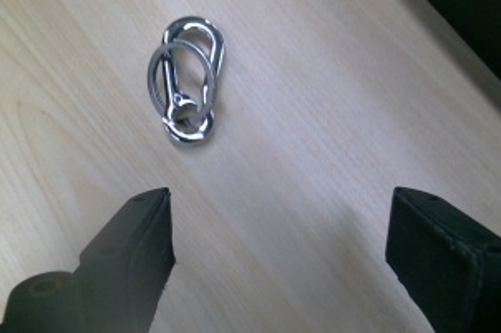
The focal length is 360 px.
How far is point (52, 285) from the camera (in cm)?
6.5
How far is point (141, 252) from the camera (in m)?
0.076
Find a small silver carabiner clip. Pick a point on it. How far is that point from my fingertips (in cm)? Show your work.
Where the fingertips would meet: pixel (276, 218), depth ≈ 11.2 cm
Small silver carabiner clip: pixel (188, 130), depth ≈ 13.4 cm
Forward = object depth - fingertip depth = 13.4 - 11.2 = 2.2 cm
Right of the fingertips ≈ -3.1 cm
Down from the fingertips ≈ -3.1 cm
Straight-line distance = sqrt(forward^2 + right^2 + down^2) = sqrt(2.2^2 + (-3.1)^2 + (-3.1)^2) = 4.9 cm
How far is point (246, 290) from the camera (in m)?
0.130
